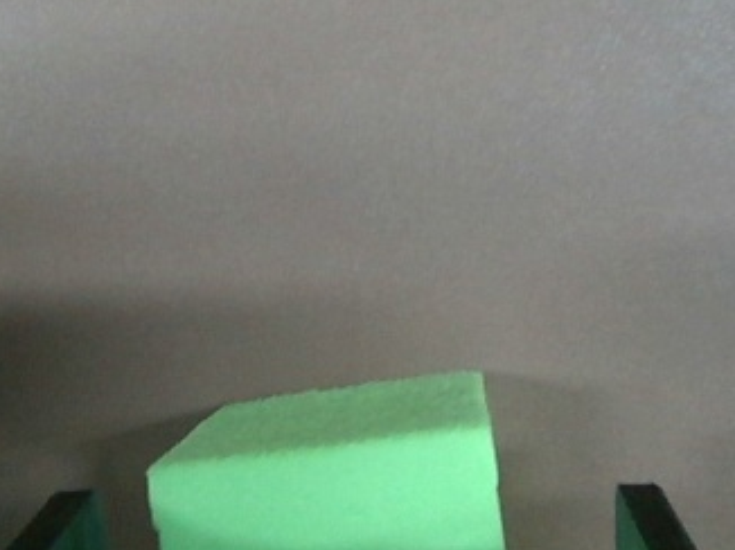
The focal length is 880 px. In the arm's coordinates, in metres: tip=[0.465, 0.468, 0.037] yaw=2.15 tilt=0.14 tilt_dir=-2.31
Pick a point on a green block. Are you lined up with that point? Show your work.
Green block: pixel (332, 539)
Where the gripper would land: (362, 499)
Offset right in the image ≈ -0.002 m
Offset up in the image ≈ 0.002 m
Image right, in the arm's axes = (cos(yaw), sin(yaw)) = (cos(2.15), sin(2.15)) = (-0.547, 0.837)
Image up, in the arm's axes = (-sin(yaw), cos(yaw)) = (-0.837, -0.547)
Move = offset right · image right + offset up · image up = -0.002 · (-0.547, 0.837) + 0.002 · (-0.837, -0.547) = (-0.001, -0.003) m
Target = tip + move = (0.465, 0.468) + (-0.001, -0.003) = (0.464, 0.465) m
Length of the move = √((-0.001)² + (-0.003)²) = 0.003 m
Lined up (within 0.02 m)? 0.003 < 0.02, so yes
